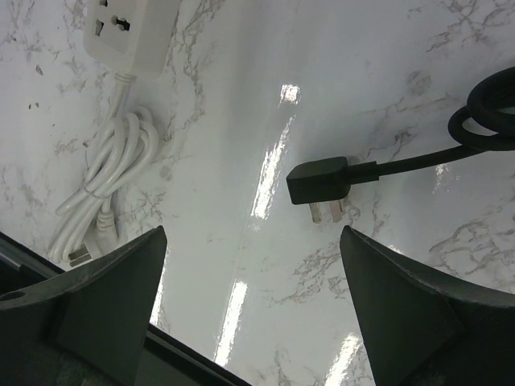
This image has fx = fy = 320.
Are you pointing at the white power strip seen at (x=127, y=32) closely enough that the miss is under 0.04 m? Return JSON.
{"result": false}
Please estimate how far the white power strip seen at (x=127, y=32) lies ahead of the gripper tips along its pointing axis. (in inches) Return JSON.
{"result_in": 5.4}
